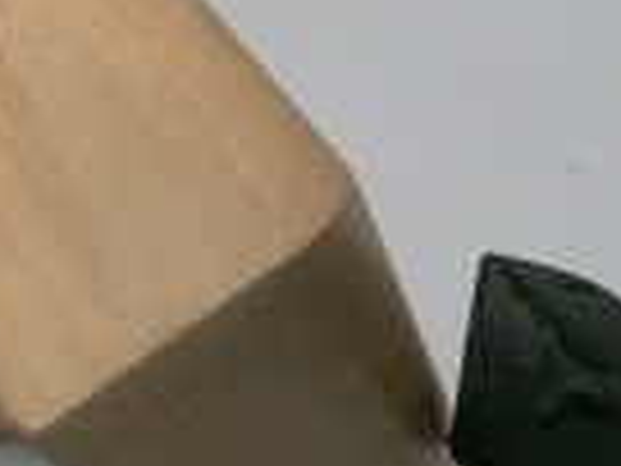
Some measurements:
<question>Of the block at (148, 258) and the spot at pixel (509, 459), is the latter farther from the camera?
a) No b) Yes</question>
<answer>b</answer>
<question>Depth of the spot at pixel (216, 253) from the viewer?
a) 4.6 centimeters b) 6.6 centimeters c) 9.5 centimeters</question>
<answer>b</answer>
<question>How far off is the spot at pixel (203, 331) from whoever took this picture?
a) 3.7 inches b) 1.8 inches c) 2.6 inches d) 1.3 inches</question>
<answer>c</answer>
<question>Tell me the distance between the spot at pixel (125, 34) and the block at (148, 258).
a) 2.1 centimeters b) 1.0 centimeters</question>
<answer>a</answer>
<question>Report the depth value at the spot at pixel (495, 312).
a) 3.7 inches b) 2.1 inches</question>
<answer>a</answer>
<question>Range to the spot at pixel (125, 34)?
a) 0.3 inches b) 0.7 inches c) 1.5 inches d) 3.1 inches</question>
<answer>d</answer>
